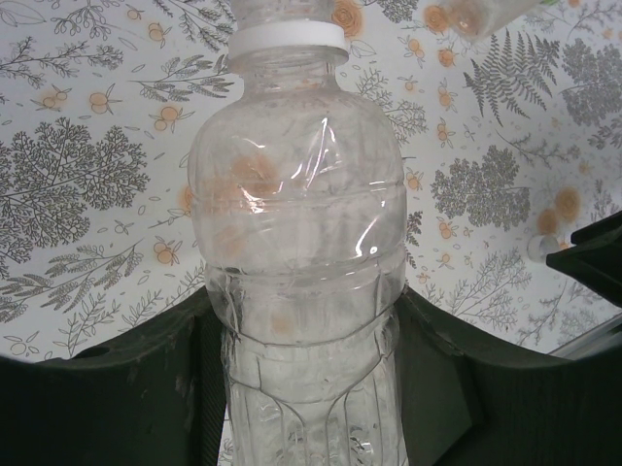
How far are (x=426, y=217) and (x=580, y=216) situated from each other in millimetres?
221

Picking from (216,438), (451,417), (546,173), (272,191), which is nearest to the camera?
(451,417)

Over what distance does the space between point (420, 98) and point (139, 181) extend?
0.266 metres

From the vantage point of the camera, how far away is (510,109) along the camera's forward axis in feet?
1.342

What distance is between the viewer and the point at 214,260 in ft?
0.328

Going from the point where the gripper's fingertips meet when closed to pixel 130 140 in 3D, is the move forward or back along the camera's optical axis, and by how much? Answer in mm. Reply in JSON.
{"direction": "forward", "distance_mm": 126}

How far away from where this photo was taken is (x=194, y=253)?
0.287 meters

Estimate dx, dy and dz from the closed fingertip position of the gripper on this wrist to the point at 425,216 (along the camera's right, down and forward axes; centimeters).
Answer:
(11.1, -3.5, 21.3)

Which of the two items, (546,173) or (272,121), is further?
(546,173)

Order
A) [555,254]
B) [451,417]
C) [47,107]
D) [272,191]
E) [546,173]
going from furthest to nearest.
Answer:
[546,173] → [555,254] → [47,107] → [272,191] → [451,417]

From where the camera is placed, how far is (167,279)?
0.917 feet

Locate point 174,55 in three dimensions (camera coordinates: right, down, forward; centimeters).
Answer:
(-10.1, -13.6, 28.9)

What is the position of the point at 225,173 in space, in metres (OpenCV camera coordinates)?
(-0.020, -0.015, 0.094)

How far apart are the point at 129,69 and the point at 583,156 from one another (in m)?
0.490

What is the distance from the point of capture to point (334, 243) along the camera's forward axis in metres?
0.091

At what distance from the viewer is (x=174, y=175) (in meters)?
0.285

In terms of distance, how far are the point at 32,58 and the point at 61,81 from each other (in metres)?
0.021

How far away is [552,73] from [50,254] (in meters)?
0.530

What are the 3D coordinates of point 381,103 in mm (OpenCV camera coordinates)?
(69, -121, 351)

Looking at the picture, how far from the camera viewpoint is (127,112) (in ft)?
0.903

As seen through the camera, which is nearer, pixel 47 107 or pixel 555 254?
pixel 47 107

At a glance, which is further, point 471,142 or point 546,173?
point 546,173

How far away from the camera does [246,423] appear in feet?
0.340

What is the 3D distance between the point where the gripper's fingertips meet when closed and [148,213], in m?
0.177

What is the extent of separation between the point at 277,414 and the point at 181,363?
0.104ft

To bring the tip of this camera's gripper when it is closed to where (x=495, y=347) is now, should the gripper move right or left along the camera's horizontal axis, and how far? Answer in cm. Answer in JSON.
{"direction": "right", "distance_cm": 3.7}

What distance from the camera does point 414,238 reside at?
357 millimetres
